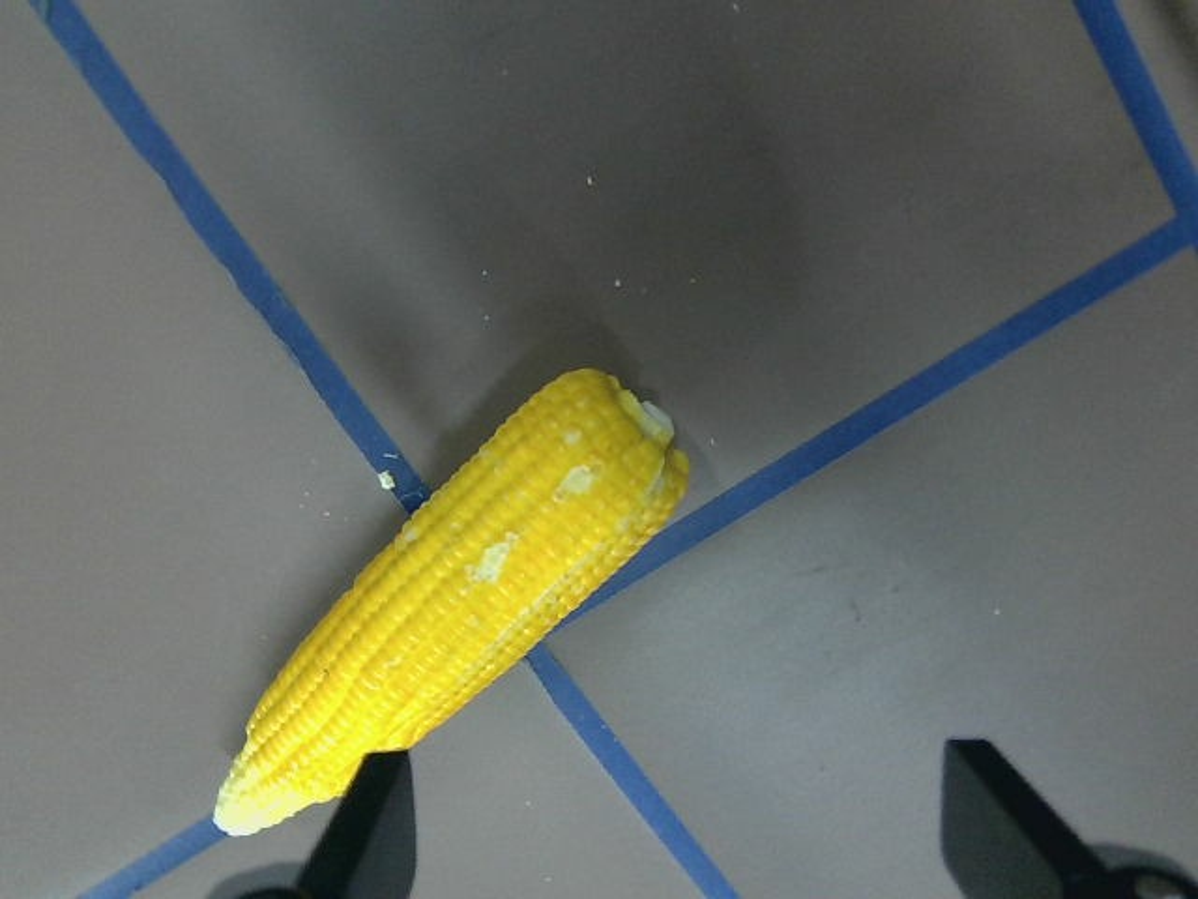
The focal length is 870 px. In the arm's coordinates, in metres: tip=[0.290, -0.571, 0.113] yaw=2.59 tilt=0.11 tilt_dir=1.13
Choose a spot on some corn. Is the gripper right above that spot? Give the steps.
Corn: pixel (581, 476)
Where the gripper would land: (640, 552)
Error right in the image: about -0.017 m
Error up in the image: about 0.037 m
Image right, in the arm's axes = (cos(yaw), sin(yaw)) = (cos(2.59), sin(2.59)) = (-0.852, 0.524)
Image up, in the arm's axes = (-sin(yaw), cos(yaw)) = (-0.524, -0.852)
Move = error right * image right + error up * image up = -0.017 * (-0.852, 0.524) + 0.037 * (-0.524, -0.852) = (-0.005, -0.040) m
Goal = tip + move = (0.290, -0.571) + (-0.005, -0.040) = (0.285, -0.611) m
Length of the move = sqrt((-0.005)^2 + (-0.040)^2) = 0.040 m
Lined up (within 0.02 m)? 0.040 >= 0.02, so no
